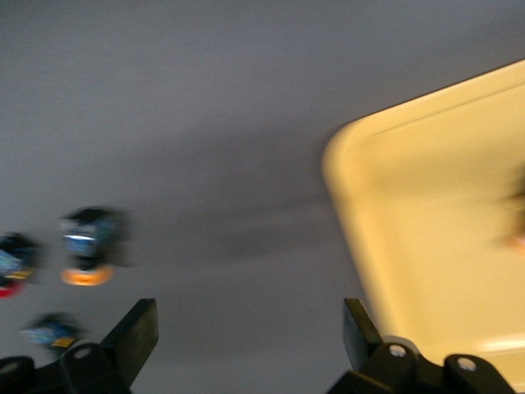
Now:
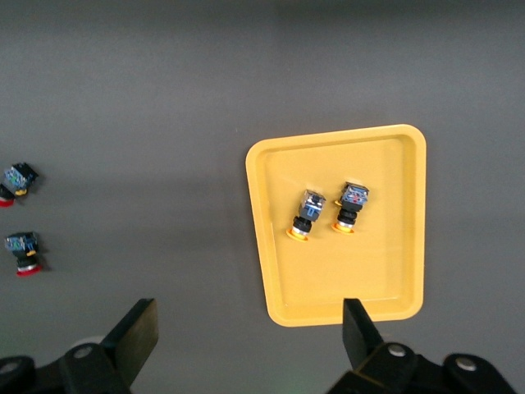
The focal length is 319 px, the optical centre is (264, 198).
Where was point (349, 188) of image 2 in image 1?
out of view
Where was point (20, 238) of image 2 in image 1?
[46, 327]
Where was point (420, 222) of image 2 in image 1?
out of view
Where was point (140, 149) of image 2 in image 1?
[154, 180]
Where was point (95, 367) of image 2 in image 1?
on the gripper
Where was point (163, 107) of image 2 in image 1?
[168, 100]
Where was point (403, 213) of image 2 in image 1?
out of view
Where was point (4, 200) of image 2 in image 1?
[5, 289]
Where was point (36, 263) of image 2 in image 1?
hidden
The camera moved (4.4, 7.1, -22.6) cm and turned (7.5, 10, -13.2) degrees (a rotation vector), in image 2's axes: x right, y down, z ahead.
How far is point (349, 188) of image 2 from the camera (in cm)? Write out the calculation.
Same point in image 1: out of view, so can't triangulate
Depth ≈ 48.5 cm
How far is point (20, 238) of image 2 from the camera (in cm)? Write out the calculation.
Same point in image 1: (46, 327)
Lens distortion: small
Without the rotation = (46, 327) rotated by (-7.5, -10, 13.2) degrees = (-102, 331)
Shift in x = -102 - 20 = -122 px
Pixels from centre = -102 - 264 = -366 px
Depth = (focal length · move right - pixels from centre · move ahead) / shift = (319 · 4.4 - (-366) · (-22.6)) / (-122) = (1403.6 - 8271.6) / (-122) = -6868 / (-122) = 56.3 cm
